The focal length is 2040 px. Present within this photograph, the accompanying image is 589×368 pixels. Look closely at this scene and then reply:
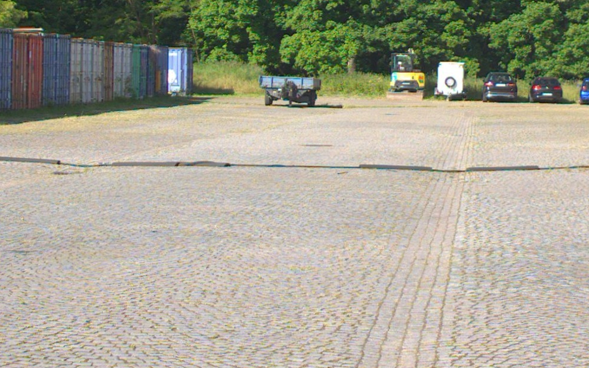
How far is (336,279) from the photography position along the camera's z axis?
1493 centimetres

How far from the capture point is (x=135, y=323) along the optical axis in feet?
39.0

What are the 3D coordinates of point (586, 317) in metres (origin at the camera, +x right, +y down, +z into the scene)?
(1.82, 0.83, 12.75)

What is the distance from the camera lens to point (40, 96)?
218 ft

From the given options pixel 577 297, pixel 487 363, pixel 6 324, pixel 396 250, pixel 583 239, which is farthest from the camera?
pixel 583 239

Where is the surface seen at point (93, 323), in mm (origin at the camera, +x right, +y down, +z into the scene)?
(-1165, 802, 11901)

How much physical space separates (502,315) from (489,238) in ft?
21.0

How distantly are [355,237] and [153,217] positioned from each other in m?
2.48

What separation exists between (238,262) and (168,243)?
163 centimetres

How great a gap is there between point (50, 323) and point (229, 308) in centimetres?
143

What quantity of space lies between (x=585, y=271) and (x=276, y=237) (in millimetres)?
3479

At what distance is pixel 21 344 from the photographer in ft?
35.4

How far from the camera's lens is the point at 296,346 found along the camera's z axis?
1132 centimetres

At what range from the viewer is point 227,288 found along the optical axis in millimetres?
13992

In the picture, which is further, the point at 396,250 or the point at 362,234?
the point at 362,234

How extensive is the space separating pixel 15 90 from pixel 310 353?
172 feet

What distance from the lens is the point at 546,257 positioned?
56.4 feet

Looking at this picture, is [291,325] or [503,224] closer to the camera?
[291,325]

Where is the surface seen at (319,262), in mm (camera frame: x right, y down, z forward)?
(197, 613, 16170)

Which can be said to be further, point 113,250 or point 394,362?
point 113,250

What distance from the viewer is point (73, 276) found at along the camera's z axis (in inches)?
568

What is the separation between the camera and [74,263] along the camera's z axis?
1536 centimetres

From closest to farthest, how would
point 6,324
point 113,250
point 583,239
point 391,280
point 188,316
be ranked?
point 6,324, point 188,316, point 391,280, point 113,250, point 583,239
